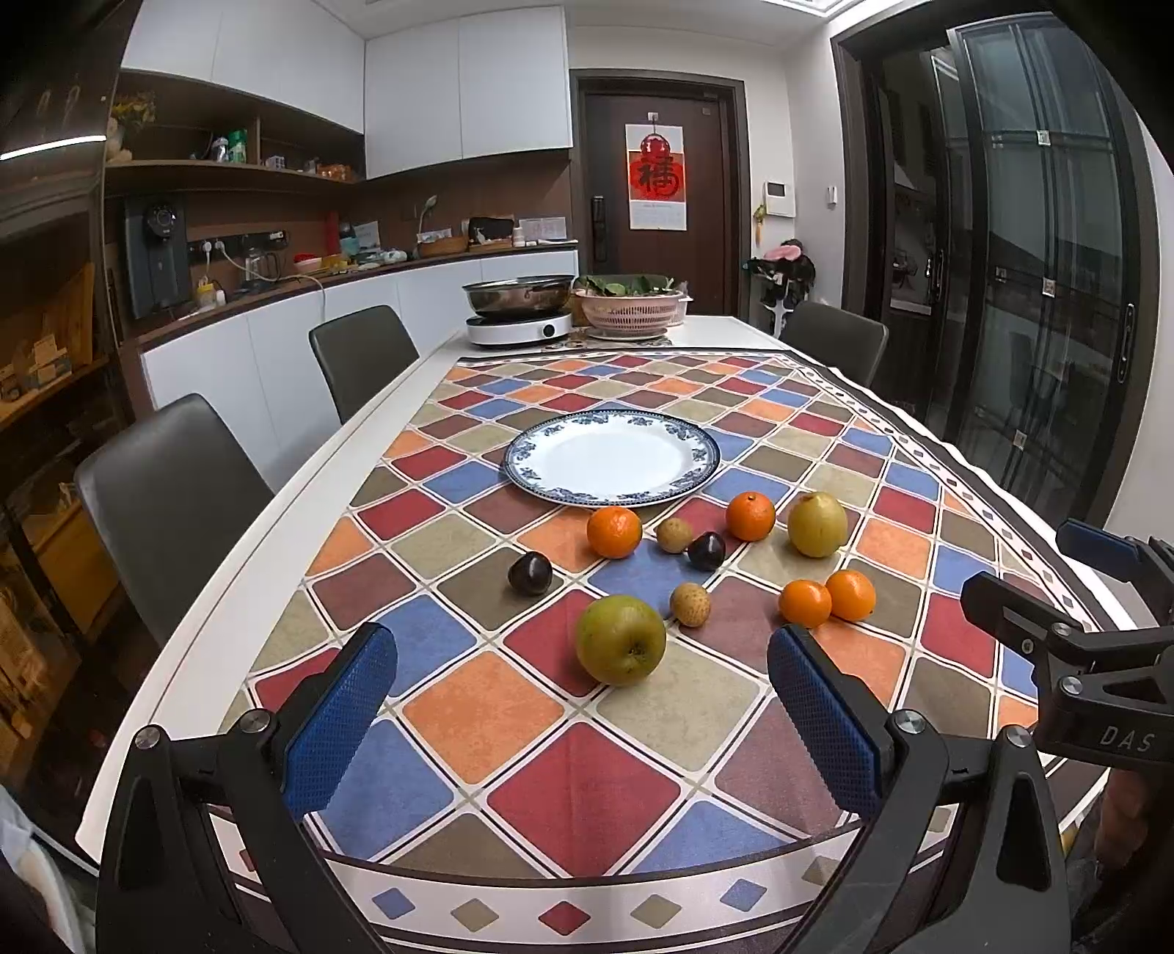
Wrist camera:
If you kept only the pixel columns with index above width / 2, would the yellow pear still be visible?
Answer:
Yes
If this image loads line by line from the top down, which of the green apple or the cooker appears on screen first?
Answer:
The cooker
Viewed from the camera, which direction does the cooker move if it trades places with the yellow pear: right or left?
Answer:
Right
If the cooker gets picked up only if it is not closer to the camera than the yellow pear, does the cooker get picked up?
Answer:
Yes
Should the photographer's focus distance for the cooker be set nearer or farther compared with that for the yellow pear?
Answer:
Farther
